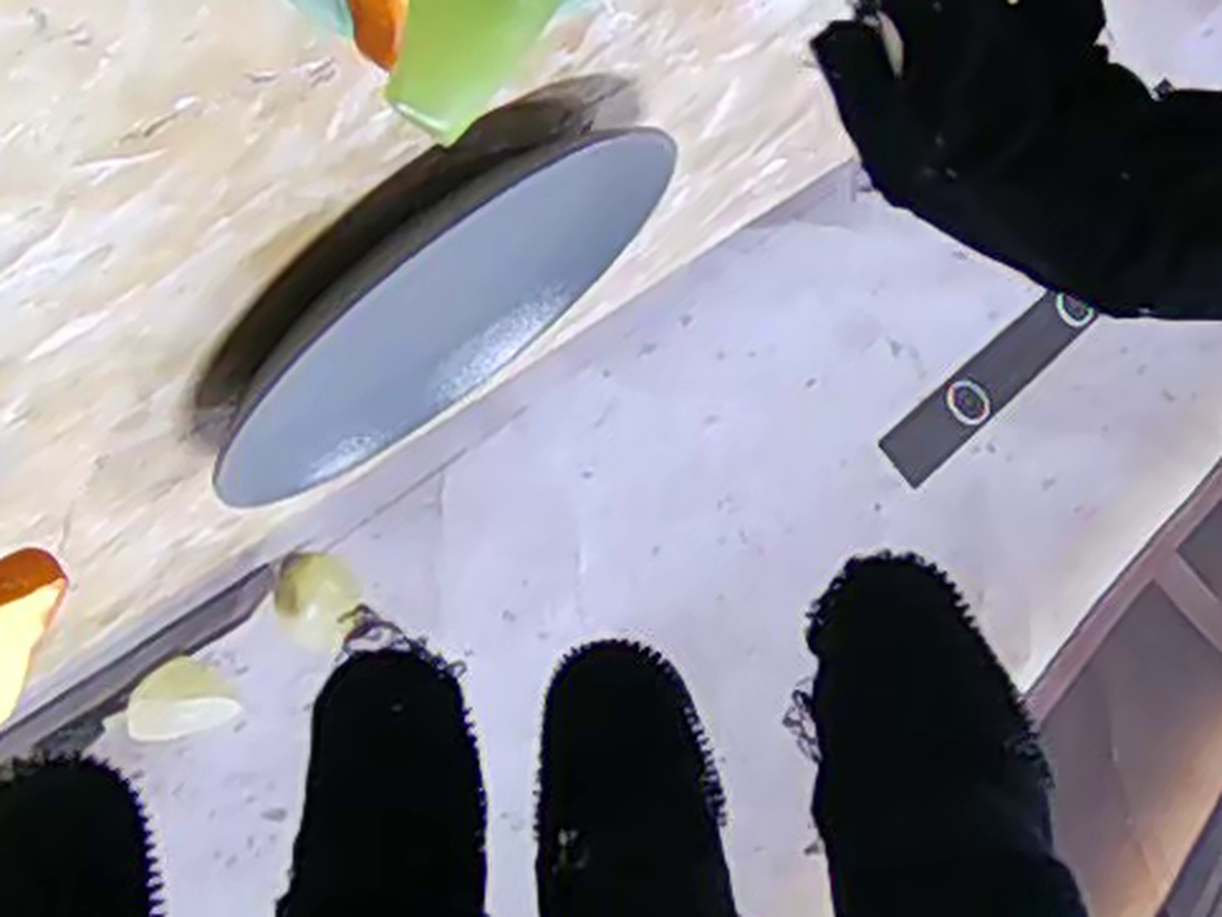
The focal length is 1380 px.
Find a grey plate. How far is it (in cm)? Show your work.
Pixel: (463, 286)
Opposite edges: (215, 481), (664, 134)
Apparent size = sqrt((664 - 215)**2 + (481 - 134)**2) = 567 px
Physical size ~ 17.0 cm
Depth = focal length * physical size / apparent size = 1380 * 17.0 / 567 = 41.4 cm
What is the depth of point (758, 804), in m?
0.700
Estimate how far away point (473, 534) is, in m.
0.692
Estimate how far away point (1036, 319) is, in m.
0.898
